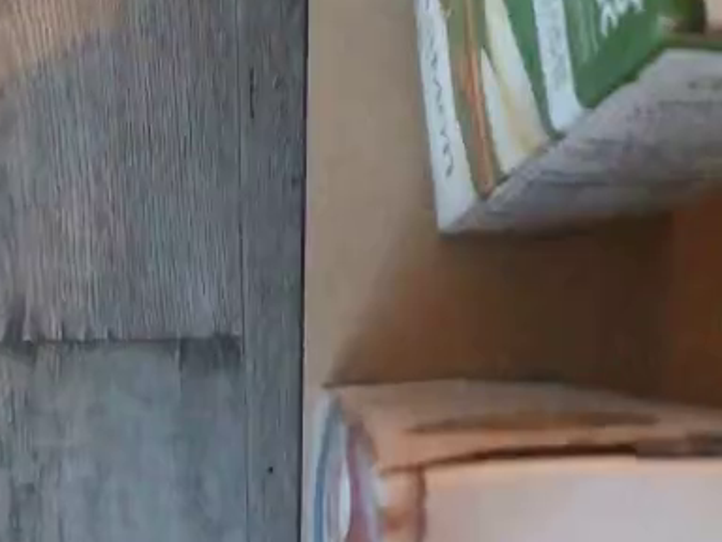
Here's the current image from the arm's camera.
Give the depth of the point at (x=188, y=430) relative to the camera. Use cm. 39.2 cm.
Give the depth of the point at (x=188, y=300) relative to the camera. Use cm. 39.5 cm.
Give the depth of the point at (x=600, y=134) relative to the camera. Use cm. 16.1 cm.
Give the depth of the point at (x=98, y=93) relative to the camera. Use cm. 40.1 cm.
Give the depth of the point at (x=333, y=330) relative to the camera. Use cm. 31.6 cm.
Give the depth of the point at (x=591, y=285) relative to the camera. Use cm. 31.6 cm.
